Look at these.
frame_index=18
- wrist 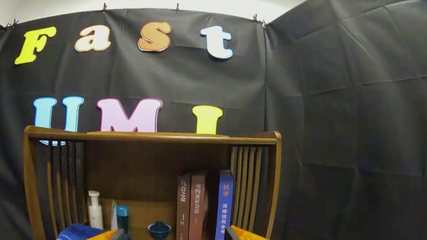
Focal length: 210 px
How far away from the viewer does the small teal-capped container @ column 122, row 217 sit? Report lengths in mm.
520 millimeters
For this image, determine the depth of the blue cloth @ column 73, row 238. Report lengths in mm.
359 millimeters
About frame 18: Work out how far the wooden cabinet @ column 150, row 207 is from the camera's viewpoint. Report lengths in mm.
656 millimeters
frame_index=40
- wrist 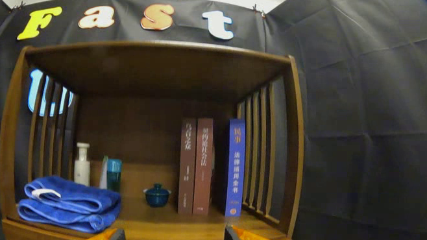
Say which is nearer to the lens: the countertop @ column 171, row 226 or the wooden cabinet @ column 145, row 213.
the countertop
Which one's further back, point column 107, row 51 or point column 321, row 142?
point column 321, row 142
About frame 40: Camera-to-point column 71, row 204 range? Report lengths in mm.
276 millimeters
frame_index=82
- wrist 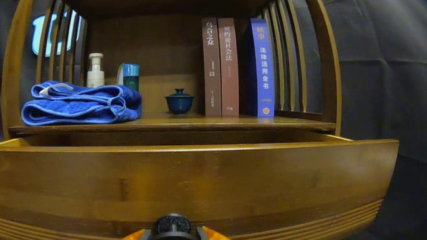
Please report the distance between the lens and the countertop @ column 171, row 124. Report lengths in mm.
258 millimeters
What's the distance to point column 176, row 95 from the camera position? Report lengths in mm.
491 millimeters
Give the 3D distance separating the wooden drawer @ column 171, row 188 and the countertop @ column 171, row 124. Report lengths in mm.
132 millimeters
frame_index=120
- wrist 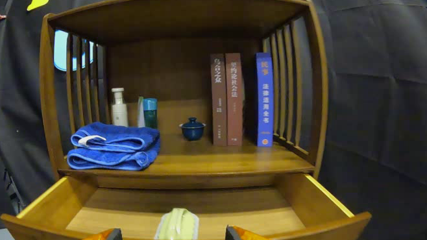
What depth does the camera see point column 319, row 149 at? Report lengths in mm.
368 millimeters
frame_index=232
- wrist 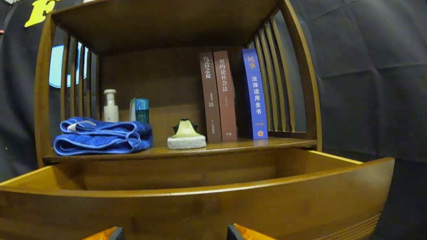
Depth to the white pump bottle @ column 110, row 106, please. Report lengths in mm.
532 millimeters
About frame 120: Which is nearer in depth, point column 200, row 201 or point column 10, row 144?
point column 200, row 201
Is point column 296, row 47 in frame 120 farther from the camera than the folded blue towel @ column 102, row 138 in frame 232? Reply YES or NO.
YES
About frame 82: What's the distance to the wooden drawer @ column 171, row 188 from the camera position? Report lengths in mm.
138 millimeters
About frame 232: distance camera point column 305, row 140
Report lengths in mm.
383 millimeters
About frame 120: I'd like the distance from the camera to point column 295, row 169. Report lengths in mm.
374 millimeters
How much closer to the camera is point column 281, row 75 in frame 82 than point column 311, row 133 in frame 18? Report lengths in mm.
455 millimeters
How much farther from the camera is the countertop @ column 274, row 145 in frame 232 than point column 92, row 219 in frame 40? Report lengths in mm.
93 millimeters
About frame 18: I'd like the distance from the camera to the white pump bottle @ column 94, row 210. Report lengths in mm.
507 millimeters
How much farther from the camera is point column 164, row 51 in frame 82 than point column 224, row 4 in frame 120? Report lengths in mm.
210 millimeters
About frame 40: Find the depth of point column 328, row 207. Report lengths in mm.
726 millimeters
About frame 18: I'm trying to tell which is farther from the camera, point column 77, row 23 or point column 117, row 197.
point column 77, row 23
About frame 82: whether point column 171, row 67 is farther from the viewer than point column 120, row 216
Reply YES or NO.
YES
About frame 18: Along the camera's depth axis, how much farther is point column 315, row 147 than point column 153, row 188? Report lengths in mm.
233 millimeters
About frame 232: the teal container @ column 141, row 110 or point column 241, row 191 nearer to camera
point column 241, row 191
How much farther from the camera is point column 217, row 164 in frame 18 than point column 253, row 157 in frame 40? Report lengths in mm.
198 millimeters
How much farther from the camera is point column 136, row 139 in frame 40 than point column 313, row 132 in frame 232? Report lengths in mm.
235 millimeters
